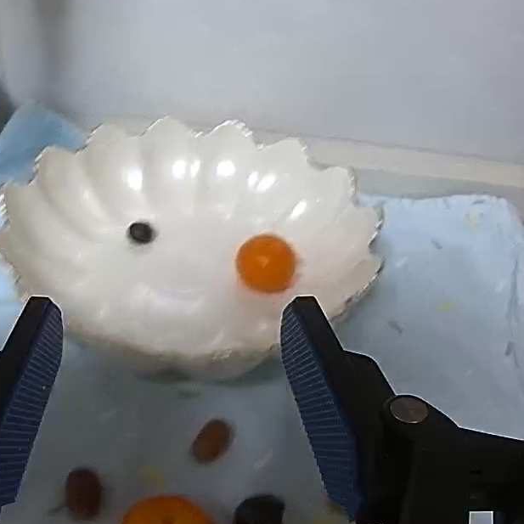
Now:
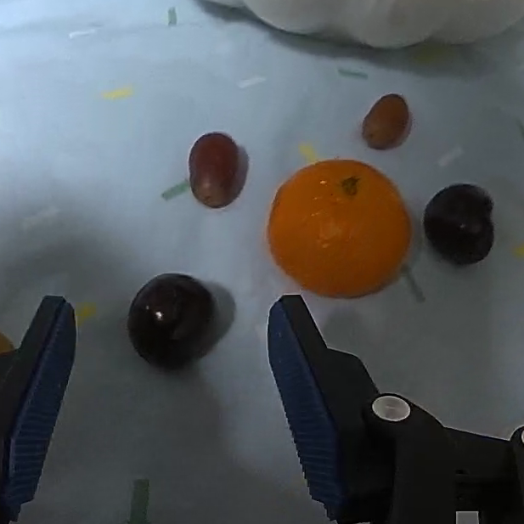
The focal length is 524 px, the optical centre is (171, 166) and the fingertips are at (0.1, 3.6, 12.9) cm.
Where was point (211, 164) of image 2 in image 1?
[78, 497]
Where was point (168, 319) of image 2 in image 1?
out of view
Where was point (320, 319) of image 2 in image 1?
out of view
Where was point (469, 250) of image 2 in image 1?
out of view
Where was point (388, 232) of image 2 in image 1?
out of view
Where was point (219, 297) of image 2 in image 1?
out of view
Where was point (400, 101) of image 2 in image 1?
[222, 424]
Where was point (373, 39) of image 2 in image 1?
[201, 378]
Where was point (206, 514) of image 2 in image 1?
out of view
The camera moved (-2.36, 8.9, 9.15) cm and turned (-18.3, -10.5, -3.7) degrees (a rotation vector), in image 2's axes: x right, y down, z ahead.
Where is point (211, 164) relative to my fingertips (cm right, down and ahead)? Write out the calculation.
In image 1: (78, 497)
Lens distortion: too large to triangulate
Depth ≈ 19.5 cm
Right of the camera = (x − centre x) × depth ÷ focal length = (211 − 171) × 19.5 ÷ 524 = 1.5 cm
Down from the camera = (y − centre y) × depth ÷ focal length = (164 − 166) × 19.5 ÷ 524 = -0.1 cm
Offset = (right, down, depth) − fingertips = (1.5, -0.1, 19.5) − (0.1, 3.6, 12.9) = (1.4, -3.7, 6.6) cm
Between the fingers? no
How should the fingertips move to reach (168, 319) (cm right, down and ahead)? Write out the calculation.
In image 1: out of view, so can't triangulate
Depth ≈ 14.4 cm
Right of the camera ≈ -0.1 cm
Down from the camera ≈ 4.4 cm
Offset = (right, down, depth) − fingertips = (-0.1, 4.4, 14.4) − (0.1, 3.6, 12.9) = (-0.2, 0.8, 1.5) cm
Between the fingers? maybe
